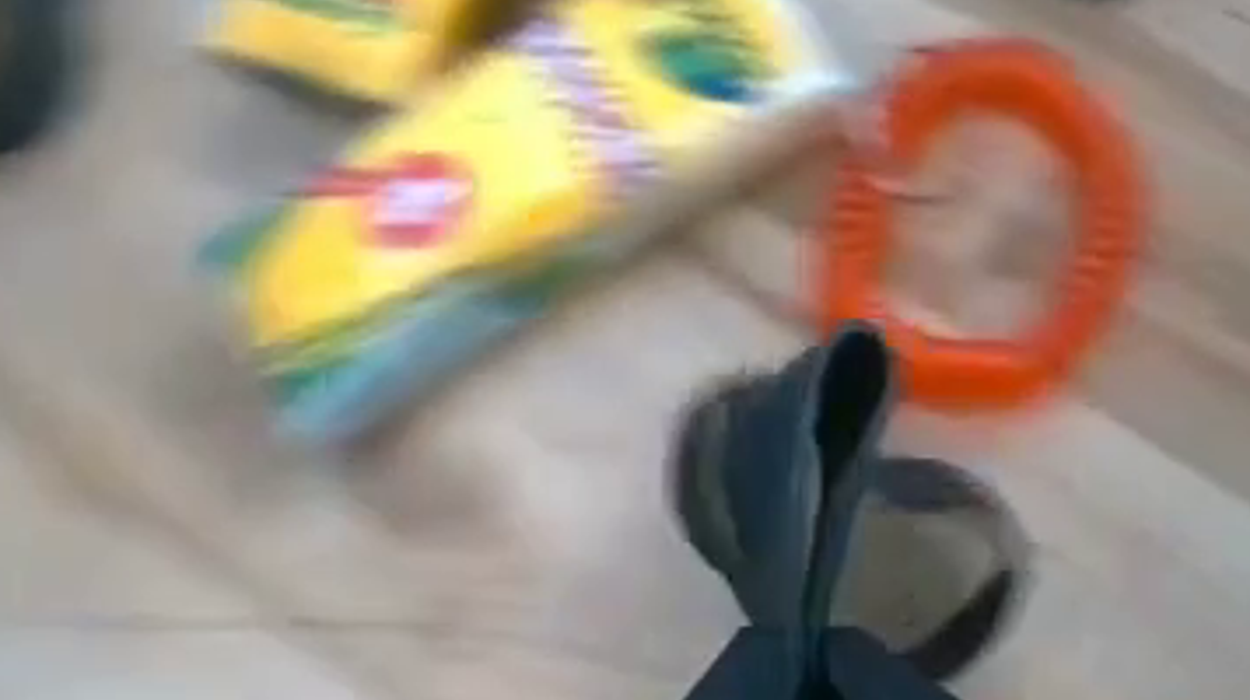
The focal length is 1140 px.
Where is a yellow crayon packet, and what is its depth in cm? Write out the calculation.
Location: (670, 75)
Edges: (451, 76), (582, 274)
Span in pixels = sqrt((582 - 451)^2 + (274 - 76)^2) = 237 px
True span ≈ 3.4 cm
Distance from the camera = focal length * true span / span in pixels = 1140 * 3.4 / 237 = 16.4 cm
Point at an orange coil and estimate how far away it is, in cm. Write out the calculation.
Location: (982, 75)
Edges: (882, 148), (1107, 321)
Span in pixels = sqrt((1107 - 882)^2 + (321 - 148)^2) = 284 px
True span ≈ 4.2 cm
Distance from the camera = focal length * true span / span in pixels = 1140 * 4.2 / 284 = 16.9 cm
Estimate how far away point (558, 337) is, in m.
0.179
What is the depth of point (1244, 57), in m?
0.169
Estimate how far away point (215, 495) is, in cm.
18.3
